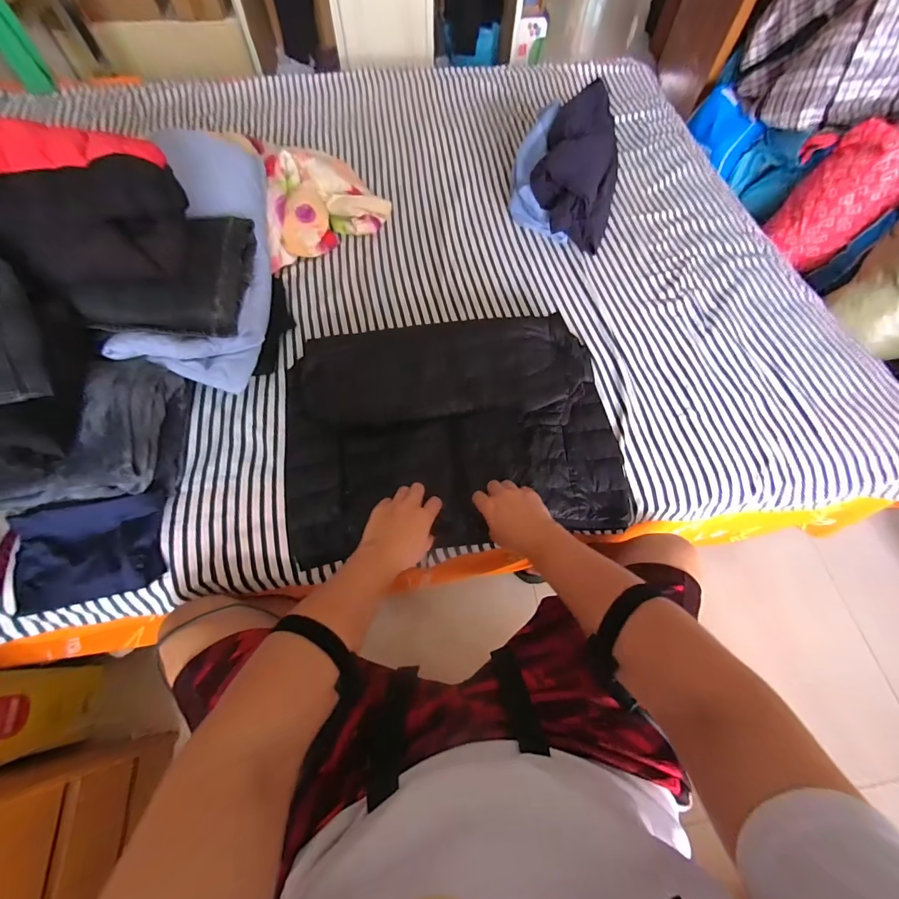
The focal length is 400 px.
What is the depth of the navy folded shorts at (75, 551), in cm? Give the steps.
Edges: (6, 546), (161, 520)
Actual span: about 23.3 cm
Span in the image = sqrt((161 - 6)^2 + (546 - 520)^2) = 157 px
Distance = focal length * actual span / span in the image = 400 * 23.3 / 157 = 59.4 cm
